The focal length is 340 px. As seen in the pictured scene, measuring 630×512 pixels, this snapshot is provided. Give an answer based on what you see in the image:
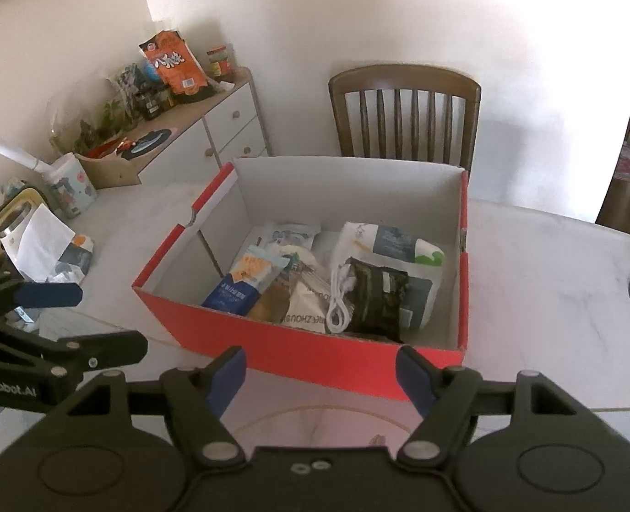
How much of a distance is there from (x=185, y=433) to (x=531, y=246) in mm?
434

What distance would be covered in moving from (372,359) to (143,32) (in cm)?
130.3

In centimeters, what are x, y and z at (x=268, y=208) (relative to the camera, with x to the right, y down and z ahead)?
(-6.1, -6.2, 44.2)

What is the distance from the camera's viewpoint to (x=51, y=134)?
2.120ft

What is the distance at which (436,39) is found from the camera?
0.792 m

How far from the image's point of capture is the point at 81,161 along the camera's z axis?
25.84 inches

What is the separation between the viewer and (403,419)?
0.263 meters

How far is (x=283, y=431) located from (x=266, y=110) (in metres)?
1.115

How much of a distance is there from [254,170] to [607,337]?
1.508ft

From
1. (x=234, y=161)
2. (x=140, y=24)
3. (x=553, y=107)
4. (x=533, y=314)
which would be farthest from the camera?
(x=140, y=24)

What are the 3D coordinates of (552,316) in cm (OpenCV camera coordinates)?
(25.6, 6.2, 29.8)

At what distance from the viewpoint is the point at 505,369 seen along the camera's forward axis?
27.4 cm

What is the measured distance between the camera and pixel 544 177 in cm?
96.9

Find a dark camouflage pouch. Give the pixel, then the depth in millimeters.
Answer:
(375, 302), 280 millimeters

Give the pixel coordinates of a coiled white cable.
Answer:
(340, 304)

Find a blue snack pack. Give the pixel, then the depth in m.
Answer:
(237,288), 0.313 m

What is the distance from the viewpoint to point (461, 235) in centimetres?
26.3

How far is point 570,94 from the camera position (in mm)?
731

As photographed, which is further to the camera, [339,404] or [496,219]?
[496,219]

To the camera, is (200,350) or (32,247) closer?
(200,350)
